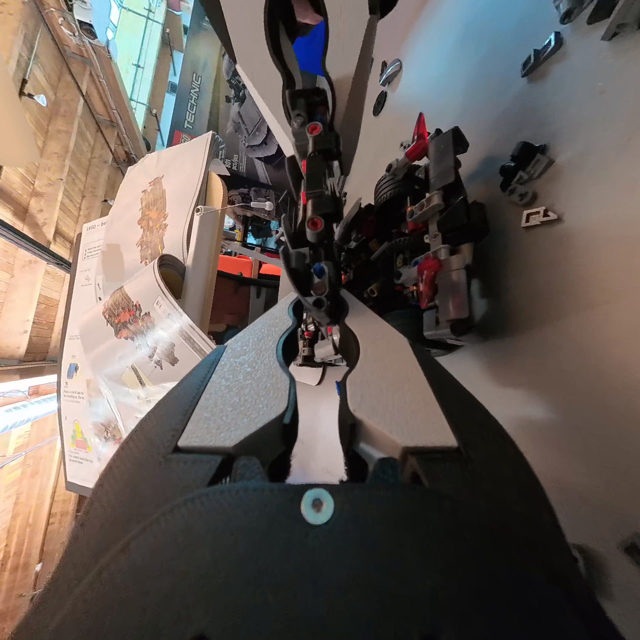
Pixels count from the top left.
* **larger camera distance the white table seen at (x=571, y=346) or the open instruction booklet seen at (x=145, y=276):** open instruction booklet
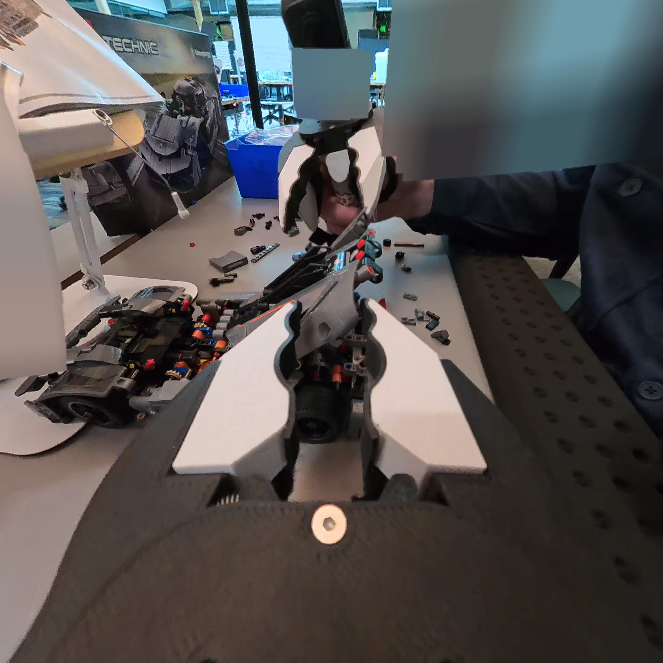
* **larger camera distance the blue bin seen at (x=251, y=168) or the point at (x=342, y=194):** blue bin seen at (x=251, y=168)
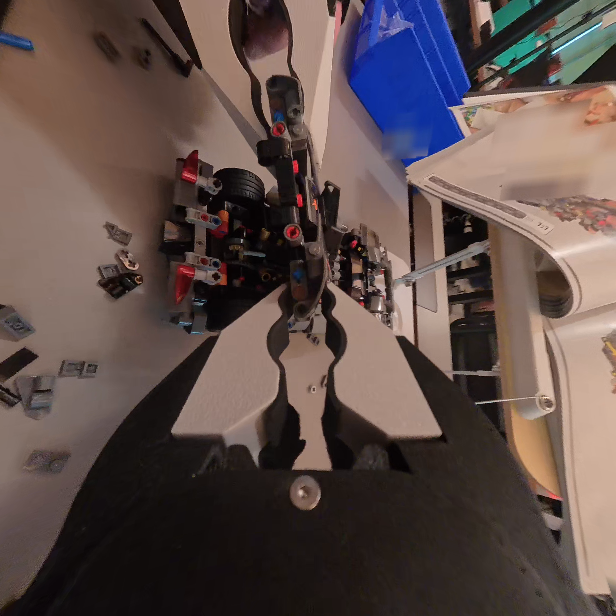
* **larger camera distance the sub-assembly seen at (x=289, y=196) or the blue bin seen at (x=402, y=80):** blue bin
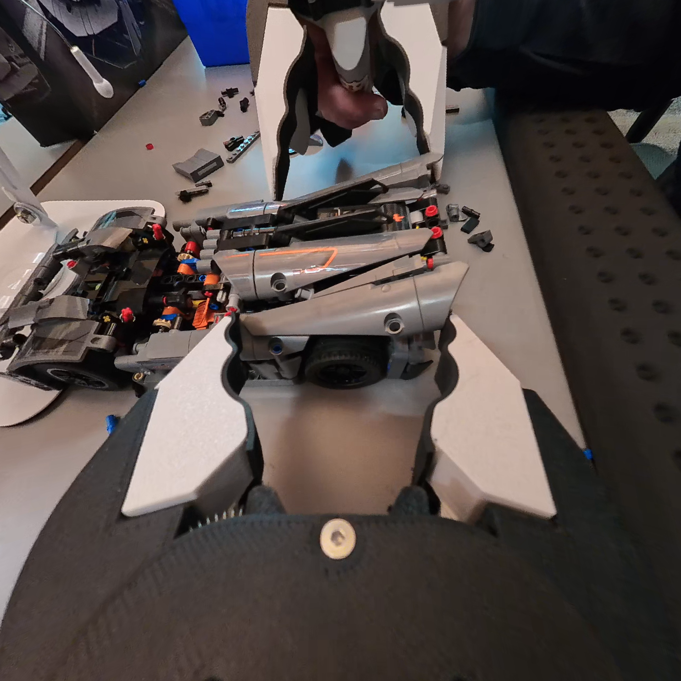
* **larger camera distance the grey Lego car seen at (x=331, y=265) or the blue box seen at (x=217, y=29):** blue box
